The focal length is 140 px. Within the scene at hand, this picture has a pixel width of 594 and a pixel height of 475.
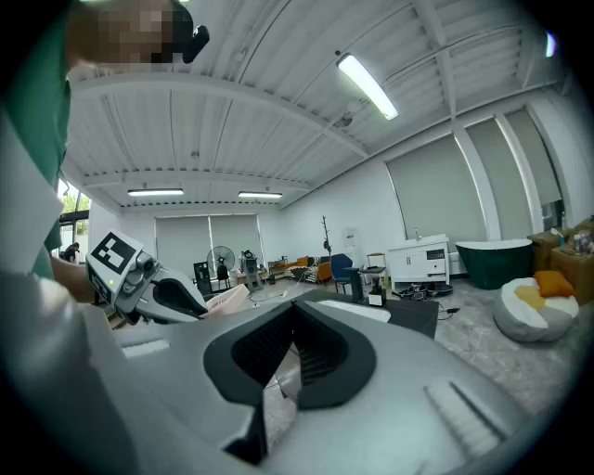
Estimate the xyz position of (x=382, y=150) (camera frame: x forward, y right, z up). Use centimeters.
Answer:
(247.6, 196.8, 179.2)

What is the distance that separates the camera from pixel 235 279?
13.785 feet

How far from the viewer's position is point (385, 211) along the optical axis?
264.2 centimetres

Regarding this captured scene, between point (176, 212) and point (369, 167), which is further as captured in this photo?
point (176, 212)

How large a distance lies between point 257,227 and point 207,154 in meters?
3.23

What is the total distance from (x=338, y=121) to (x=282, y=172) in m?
1.68

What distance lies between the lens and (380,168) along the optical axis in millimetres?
2594

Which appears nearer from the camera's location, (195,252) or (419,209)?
(419,209)

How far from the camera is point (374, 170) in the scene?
8.903 ft

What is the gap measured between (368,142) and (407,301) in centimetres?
302.5

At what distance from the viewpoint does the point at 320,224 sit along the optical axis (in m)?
4.10

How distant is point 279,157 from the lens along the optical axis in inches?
101.95

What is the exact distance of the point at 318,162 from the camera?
2971 mm

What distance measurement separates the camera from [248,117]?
153.3 cm

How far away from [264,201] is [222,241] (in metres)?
2.06

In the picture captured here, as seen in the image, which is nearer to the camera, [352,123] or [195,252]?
[352,123]

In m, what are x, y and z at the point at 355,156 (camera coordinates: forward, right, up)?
(2.742, 1.421, 1.717)

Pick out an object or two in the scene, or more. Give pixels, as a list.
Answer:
- dish (227, 299)
